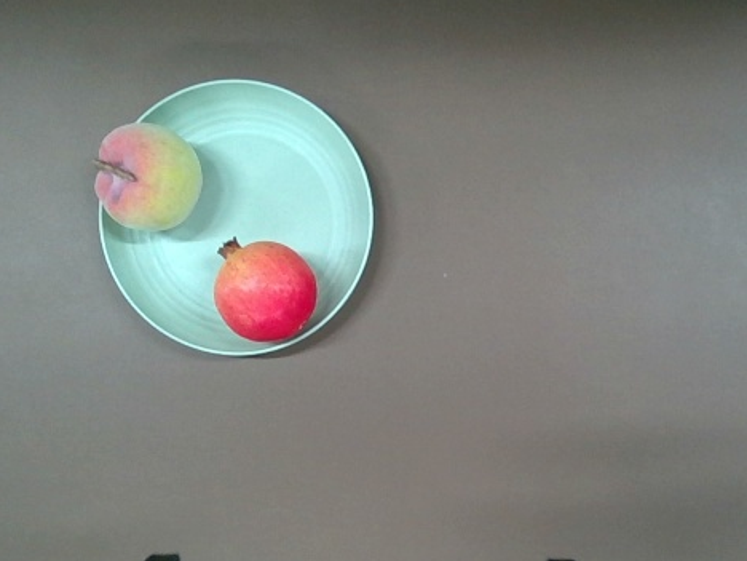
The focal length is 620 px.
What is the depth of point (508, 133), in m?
0.54
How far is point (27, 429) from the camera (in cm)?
54.2
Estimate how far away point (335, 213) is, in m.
0.53
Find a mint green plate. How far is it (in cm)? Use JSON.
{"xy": [291, 167], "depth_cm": 53.3}
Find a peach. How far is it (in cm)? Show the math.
Location: (147, 176)
Edge pixels: (145, 231), (152, 125)
Span in the image = sqrt((152 - 145)**2 + (231 - 125)**2) = 106 px
Actual span ~ 8.0 cm
Distance from the camera = focal length * actual span / span in the image = 620 * 8.0 / 106 = 46.8 cm
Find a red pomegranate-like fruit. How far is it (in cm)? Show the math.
Location: (267, 291)
Edge pixels: (215, 287), (316, 296)
Span in the image = sqrt((316 - 215)**2 + (296 - 287)**2) = 101 px
Actual span ~ 7.8 cm
Distance from the camera = focal length * actual span / span in the image = 620 * 7.8 / 101 = 47.9 cm
